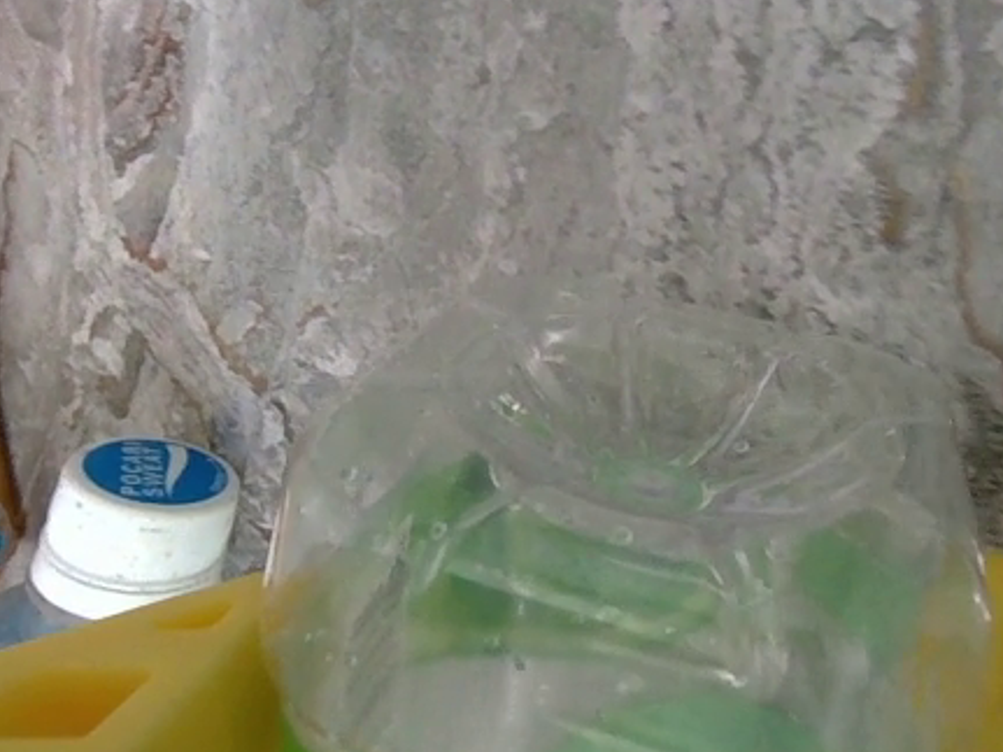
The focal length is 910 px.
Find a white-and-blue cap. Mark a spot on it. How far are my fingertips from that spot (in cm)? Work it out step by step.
Where the fingertips would meet: pixel (618, 605), depth ≈ 9.3 cm
White-and-blue cap: pixel (136, 522), depth ≈ 15.0 cm
Forward = object depth - fingertip depth = 15.0 - 9.3 = 5.7 cm
Right of the fingertips ≈ -8.0 cm
Down from the fingertips ≈ 0.8 cm
Distance = √(forward² + right² + down²) = √(5.7² + (-8.0)² + 0.8²) = 9.9 cm
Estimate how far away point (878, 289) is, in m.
0.102
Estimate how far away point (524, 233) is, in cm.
12.6
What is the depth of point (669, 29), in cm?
10.8
